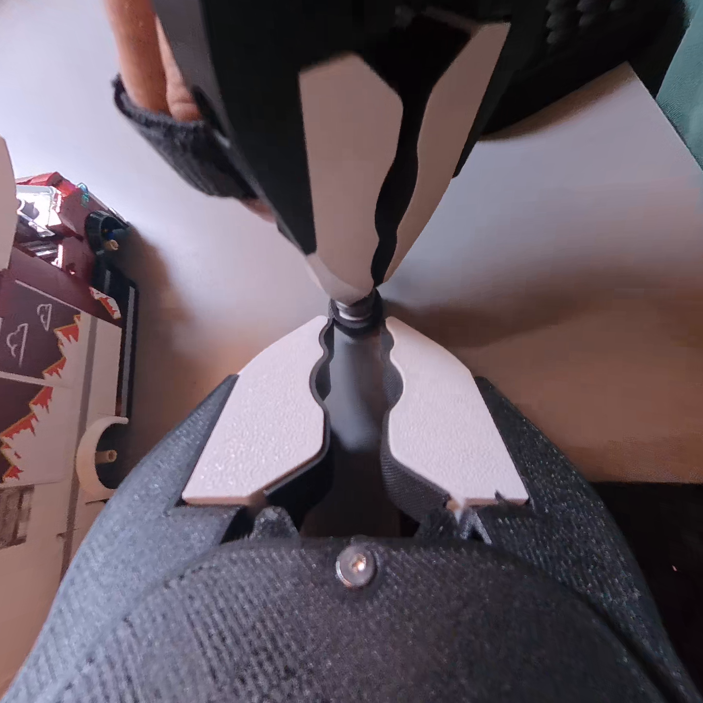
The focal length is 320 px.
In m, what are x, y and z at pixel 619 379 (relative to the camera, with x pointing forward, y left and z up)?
(0.135, -0.114, -0.011)

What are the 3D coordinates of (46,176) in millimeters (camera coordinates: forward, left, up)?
(148, 137, 80)

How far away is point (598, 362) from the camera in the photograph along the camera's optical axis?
13.8 cm

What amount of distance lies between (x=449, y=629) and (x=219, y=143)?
0.091 metres

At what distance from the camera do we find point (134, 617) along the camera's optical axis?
4.6cm

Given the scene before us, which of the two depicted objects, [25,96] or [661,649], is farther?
[25,96]

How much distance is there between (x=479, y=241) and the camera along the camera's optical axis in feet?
0.525

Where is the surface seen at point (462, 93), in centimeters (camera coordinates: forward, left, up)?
(8.0, -2.8, 6.6)

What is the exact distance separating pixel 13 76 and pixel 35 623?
33.5 centimetres

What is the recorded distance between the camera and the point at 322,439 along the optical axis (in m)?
0.076

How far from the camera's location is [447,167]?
0.099 m

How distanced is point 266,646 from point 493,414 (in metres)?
0.065

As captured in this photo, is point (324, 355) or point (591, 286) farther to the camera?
point (591, 286)

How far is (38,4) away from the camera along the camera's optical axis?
0.830 ft

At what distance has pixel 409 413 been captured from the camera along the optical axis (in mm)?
82

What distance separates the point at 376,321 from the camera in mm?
147

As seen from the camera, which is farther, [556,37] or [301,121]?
[556,37]

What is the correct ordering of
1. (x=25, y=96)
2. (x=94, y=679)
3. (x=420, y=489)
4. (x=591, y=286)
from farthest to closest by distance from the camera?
1. (x=25, y=96)
2. (x=591, y=286)
3. (x=420, y=489)
4. (x=94, y=679)

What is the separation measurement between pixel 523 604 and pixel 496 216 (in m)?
0.165

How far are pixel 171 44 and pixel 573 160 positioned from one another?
19.8 cm

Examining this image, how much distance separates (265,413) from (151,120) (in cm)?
6.7

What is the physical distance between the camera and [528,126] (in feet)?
0.582

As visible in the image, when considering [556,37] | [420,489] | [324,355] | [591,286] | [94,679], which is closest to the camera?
[94,679]
